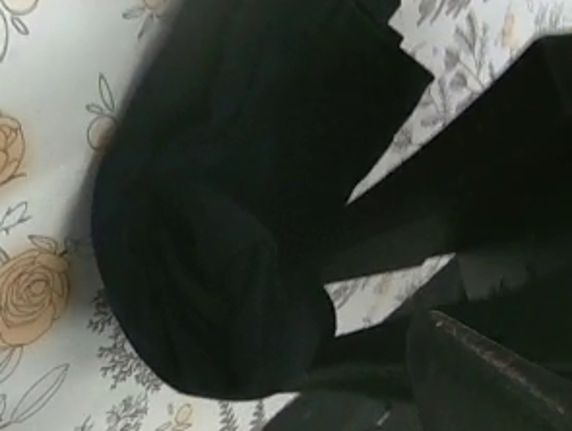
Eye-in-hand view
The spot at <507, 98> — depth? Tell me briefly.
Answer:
Close to 180 millimeters.
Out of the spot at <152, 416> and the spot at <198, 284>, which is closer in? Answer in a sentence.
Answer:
That's the spot at <198, 284>.
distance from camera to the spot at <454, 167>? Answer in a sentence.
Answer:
I'd say 193 millimeters.
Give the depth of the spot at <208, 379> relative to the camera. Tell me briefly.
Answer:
Roughly 181 millimeters.
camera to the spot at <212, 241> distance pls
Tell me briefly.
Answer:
176 millimeters.
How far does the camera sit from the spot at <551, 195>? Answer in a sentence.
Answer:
It's 195 millimeters away.
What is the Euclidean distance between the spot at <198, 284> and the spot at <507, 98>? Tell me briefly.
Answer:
Roughly 82 millimeters.
